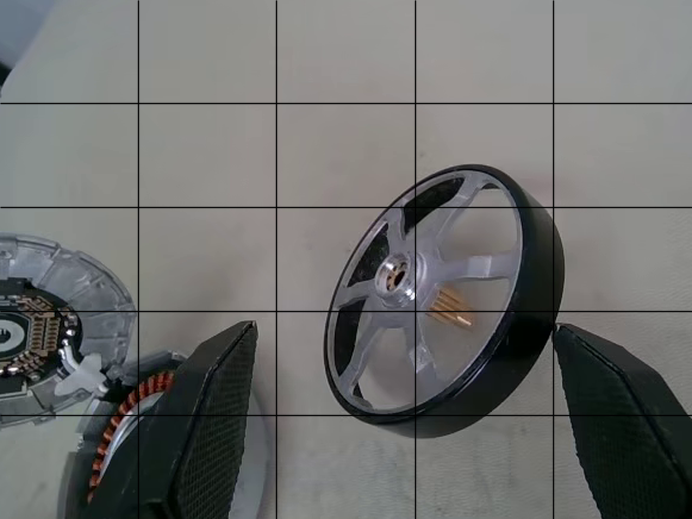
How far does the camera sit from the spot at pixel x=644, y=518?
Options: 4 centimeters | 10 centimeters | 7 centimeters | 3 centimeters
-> 7 centimeters
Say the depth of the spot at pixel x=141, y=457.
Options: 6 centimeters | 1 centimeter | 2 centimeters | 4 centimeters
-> 6 centimeters
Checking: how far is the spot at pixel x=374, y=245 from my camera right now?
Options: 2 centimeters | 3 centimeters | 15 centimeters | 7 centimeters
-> 15 centimeters
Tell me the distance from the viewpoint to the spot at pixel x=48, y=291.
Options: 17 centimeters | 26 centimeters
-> 17 centimeters
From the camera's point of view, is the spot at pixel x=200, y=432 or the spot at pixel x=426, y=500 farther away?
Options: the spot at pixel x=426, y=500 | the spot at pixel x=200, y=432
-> the spot at pixel x=426, y=500
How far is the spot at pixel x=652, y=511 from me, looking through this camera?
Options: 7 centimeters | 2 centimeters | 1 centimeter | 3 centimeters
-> 7 centimeters
